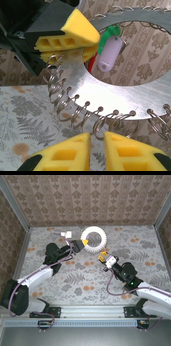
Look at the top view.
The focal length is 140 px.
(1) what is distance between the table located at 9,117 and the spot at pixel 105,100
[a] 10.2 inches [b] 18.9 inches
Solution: b
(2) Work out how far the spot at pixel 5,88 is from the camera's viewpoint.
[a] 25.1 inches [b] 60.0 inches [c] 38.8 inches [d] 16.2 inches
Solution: a
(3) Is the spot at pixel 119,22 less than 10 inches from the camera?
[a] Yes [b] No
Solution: a
